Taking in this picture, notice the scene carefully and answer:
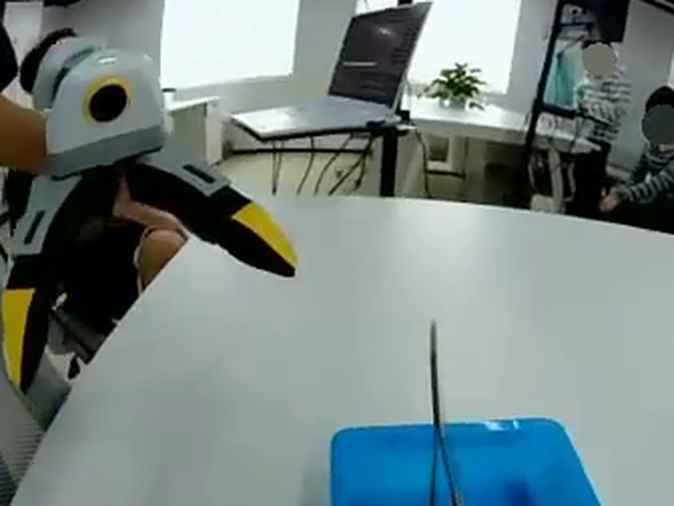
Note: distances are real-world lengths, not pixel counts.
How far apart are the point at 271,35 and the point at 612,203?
3787 mm

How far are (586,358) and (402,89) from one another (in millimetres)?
593

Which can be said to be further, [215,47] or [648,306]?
[215,47]

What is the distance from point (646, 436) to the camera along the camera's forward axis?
0.733 ft

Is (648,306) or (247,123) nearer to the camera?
(648,306)

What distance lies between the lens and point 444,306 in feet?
1.30

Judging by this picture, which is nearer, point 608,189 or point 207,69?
point 608,189

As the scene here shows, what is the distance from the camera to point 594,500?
139 millimetres

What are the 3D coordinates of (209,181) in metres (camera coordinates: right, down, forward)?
(-0.077, -0.044, 0.246)

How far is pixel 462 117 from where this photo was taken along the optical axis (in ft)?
7.42

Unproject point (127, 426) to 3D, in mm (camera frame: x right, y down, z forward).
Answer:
(-159, 111, 263)

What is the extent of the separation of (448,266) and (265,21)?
4508 mm

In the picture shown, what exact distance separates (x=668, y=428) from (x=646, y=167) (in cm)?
202.0

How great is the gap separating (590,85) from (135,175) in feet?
6.75

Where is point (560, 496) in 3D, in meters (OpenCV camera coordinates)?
(0.109, 0.122, 0.165)

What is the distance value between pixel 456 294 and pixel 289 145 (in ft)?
14.19

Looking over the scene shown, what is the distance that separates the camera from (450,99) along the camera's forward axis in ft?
9.64

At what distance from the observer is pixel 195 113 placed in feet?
12.47

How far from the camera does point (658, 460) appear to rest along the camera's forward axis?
202 millimetres

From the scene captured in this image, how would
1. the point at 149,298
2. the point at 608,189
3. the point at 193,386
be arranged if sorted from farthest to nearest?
the point at 608,189
the point at 149,298
the point at 193,386

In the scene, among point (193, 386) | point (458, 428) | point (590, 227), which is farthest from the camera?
point (590, 227)

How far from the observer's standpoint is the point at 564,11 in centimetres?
150.8

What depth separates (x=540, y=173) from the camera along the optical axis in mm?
2108
